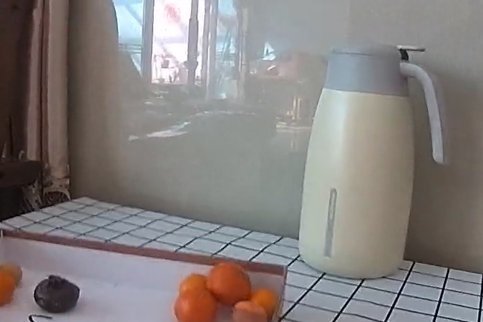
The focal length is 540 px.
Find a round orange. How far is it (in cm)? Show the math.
Pixel: (194, 308)
Endpoints: (174, 309), (217, 309)
Apparent size = 217 − 174 = 43 px
True size ≈ 4.0 cm
Distance from the camera = focal length × true size / apparent size = 540 × 4.0 / 43 = 50.2 cm
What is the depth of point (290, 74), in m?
0.751
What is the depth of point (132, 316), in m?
0.499
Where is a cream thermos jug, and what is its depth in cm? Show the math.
Pixel: (360, 147)
Endpoints: (362, 277), (387, 45)
Apparent size = √((387 − 362)² + (277 − 45)²) = 233 px
True size ≈ 27.2 cm
Distance from the camera = focal length × true size / apparent size = 540 × 27.2 / 233 = 63.0 cm
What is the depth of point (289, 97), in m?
0.761
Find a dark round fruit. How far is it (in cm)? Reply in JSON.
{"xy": [54, 293], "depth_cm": 48.7}
